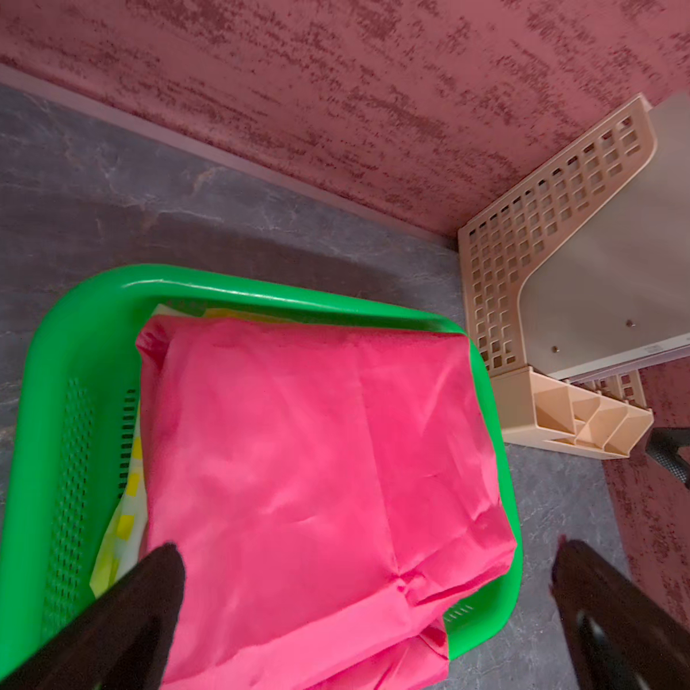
Question: left or right to line up w/ the green basket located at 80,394? Return JSON.
Answer: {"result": "left"}

Question: Forward gap along the gripper's axis between gripper tips and the green basket (inches)? Return JSON.
Answer: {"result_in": 5.5}

Question: How far ahead of the fingertips, in the direction they point, is the red cloth located at 321,458 (inches)? Return JSON.
Answer: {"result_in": 5.4}

Question: Must the end effector translate rightward to align with the red cloth located at 321,458? Return JSON.
Answer: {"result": false}

